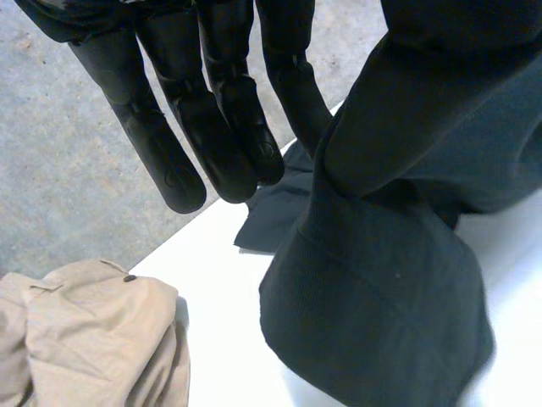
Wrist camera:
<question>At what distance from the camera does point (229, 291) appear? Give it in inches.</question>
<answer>About 16 inches.</answer>
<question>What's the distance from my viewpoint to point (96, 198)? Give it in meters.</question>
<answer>I'd estimate 0.63 meters.</answer>
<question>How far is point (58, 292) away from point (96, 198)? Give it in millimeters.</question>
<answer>I get 262 millimeters.</answer>
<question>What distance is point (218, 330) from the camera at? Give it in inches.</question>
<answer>About 14 inches from the camera.</answer>
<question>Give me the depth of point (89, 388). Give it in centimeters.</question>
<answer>Point (89, 388) sits about 32 centimeters away.</answer>
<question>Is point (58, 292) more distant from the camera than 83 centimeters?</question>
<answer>No</answer>
